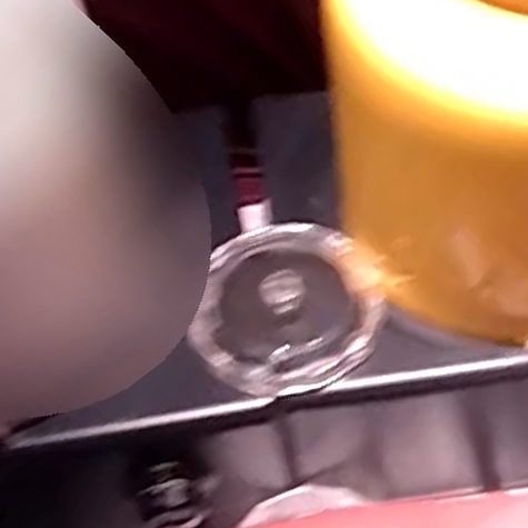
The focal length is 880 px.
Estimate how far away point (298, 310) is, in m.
0.514
